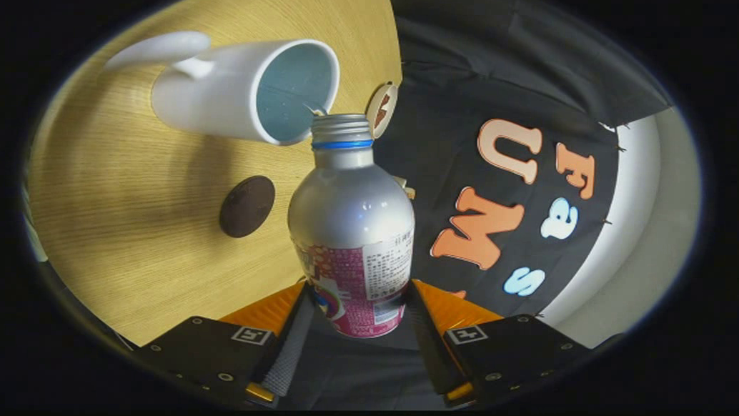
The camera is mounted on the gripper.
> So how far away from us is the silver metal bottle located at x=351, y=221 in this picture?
around 10.0 cm
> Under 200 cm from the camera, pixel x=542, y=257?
yes
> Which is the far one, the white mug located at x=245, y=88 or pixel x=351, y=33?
pixel x=351, y=33
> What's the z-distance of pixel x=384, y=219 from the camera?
around 10.3 cm
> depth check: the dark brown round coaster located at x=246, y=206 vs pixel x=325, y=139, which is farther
the dark brown round coaster located at x=246, y=206
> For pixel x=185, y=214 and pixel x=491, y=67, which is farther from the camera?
pixel x=491, y=67
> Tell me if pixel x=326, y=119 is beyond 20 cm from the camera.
no
